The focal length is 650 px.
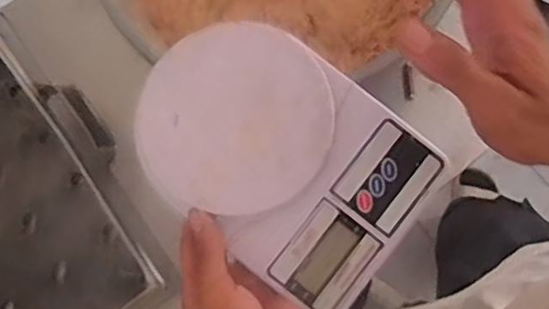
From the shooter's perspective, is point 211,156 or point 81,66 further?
point 81,66

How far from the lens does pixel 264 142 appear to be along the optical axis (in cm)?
46.0

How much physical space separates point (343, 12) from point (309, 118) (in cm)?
27.4

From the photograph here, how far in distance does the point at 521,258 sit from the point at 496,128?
0.38 metres

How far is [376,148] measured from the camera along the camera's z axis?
46.5 cm

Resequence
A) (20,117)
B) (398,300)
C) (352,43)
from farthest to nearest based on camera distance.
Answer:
1. (398,300)
2. (20,117)
3. (352,43)

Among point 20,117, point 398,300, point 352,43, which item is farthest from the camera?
point 398,300

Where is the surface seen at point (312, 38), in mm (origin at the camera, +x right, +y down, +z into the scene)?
(41, -124, 690)

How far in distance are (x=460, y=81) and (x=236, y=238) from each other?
8.71 inches

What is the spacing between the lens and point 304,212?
46.5 cm

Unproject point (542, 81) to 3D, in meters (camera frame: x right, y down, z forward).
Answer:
(0.133, -0.036, 0.309)

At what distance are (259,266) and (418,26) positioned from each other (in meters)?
0.23

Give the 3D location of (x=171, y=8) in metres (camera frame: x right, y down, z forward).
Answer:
(-0.112, -0.160, 0.715)

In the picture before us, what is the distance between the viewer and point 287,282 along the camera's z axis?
0.47 meters

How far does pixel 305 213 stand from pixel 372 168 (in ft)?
0.19

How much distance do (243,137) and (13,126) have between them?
0.42m

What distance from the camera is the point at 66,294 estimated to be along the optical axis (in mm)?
728

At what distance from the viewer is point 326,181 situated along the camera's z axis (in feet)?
1.52

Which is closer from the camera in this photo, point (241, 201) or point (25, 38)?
point (241, 201)

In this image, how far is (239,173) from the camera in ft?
1.52

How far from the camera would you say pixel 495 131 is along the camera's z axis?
310 mm

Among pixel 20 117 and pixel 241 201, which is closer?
pixel 241 201

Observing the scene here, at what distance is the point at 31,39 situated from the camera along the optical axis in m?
0.81
